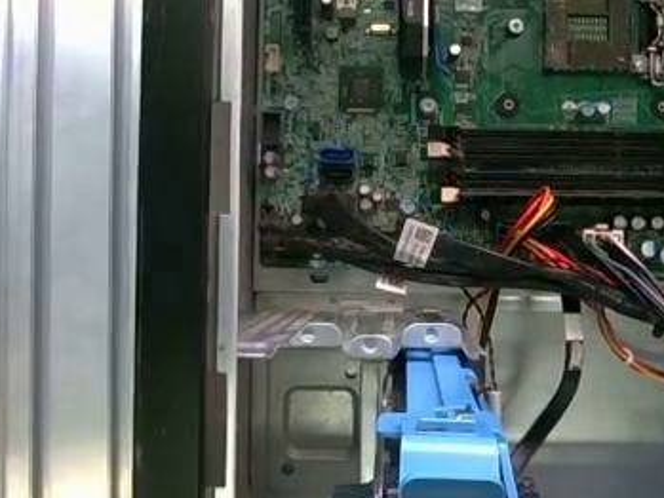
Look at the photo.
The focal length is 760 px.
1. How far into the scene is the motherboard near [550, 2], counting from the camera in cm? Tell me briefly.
Maybe 35.4 cm.
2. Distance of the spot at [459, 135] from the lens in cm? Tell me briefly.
Estimated at 35.2 cm.
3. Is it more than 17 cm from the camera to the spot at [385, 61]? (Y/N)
Y
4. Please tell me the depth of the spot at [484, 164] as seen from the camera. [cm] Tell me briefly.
Close to 35.0 cm.
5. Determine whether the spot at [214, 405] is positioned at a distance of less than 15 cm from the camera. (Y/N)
N
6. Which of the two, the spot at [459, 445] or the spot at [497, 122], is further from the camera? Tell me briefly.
Farther: the spot at [497, 122]
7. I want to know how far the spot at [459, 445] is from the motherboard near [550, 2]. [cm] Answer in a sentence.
My estimate is 28.5 cm.
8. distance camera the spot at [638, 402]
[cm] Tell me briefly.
Depth: 37.0 cm.
